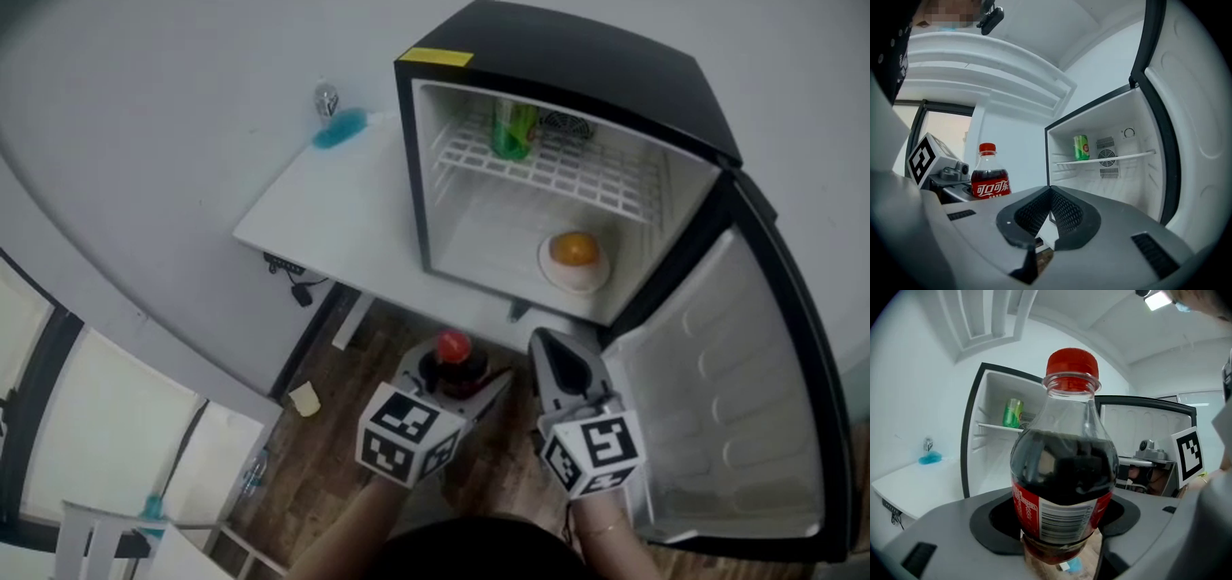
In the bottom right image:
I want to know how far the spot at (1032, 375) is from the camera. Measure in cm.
26.9 centimetres
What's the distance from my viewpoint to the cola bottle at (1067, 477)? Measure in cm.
4.2 centimetres
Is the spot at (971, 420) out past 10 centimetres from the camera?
yep
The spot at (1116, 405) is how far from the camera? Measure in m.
0.277 metres
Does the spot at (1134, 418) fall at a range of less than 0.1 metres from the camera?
nope
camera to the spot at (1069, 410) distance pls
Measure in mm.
57 millimetres
